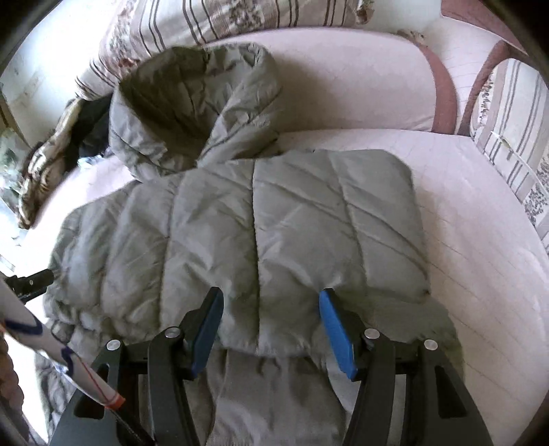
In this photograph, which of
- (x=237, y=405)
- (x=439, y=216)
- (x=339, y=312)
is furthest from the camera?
(x=439, y=216)

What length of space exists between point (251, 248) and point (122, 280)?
0.111 m

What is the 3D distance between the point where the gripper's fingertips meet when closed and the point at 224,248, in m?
0.045

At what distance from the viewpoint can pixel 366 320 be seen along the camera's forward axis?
0.366ft

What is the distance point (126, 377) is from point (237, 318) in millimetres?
78

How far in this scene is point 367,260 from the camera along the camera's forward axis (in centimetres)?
12.5

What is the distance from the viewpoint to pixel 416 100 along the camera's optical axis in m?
0.293

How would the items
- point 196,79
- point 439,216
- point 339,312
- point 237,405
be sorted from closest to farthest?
1. point 339,312
2. point 237,405
3. point 439,216
4. point 196,79

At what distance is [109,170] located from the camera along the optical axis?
0.393 m

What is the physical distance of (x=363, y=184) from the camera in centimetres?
15.5

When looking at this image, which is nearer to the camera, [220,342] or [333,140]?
[220,342]

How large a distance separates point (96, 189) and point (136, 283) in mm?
405

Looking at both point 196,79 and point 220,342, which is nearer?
point 220,342

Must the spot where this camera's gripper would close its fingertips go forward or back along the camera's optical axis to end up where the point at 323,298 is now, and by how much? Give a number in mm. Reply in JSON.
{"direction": "back", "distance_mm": 20}

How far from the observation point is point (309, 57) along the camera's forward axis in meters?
0.278

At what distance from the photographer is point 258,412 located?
0.108 meters

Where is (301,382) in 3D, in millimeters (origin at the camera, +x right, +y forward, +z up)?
(21, 121, -101)

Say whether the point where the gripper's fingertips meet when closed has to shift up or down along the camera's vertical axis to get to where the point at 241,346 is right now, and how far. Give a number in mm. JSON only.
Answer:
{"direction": "down", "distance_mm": 32}

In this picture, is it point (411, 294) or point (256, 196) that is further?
point (256, 196)

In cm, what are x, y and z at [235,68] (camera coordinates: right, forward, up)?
(-5.7, 25.5, 27.0)

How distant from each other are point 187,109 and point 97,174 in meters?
0.326

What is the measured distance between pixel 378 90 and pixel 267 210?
1.213 feet

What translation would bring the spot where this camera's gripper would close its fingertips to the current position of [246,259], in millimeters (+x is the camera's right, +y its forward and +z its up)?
(-17, 6, 22)

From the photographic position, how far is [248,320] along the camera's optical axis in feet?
0.396

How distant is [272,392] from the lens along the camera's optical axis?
0.117 m

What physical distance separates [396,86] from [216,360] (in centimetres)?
51.3

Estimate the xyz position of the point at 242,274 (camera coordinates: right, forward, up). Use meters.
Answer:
(-0.018, 0.130, -0.024)
